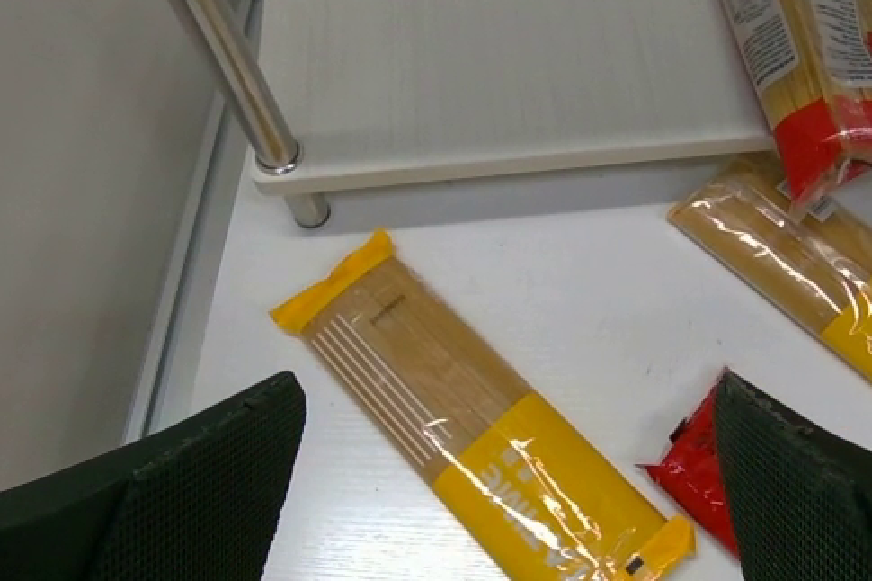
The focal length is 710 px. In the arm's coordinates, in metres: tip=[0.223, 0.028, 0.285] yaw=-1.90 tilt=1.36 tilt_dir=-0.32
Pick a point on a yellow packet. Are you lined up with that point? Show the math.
Yellow packet: at (565, 526)
Spot straight below the gripper: (526, 556)
Offset right in the image ≈ 0.021 m
Offset up in the image ≈ 0.016 m
Image right, in the arm's axes = (cos(yaw), sin(yaw)) = (cos(-1.90), sin(-1.90)) = (-0.323, -0.946)
Image up, in the arm's axes = (-sin(yaw), cos(yaw)) = (0.946, -0.323)
Move = offset right × image right + offset up × image up = 0.021 × (-0.323, -0.946) + 0.016 × (0.946, -0.323) = (0.008, -0.025) m
New position = tip + move = (0.223, 0.028) + (0.008, -0.025) = (0.231, 0.003) m
Length of the move = √(0.008² + (-0.025)²) = 0.026 m
Lined up (within 0.02 m)? 0.026 ≥ 0.02, so no
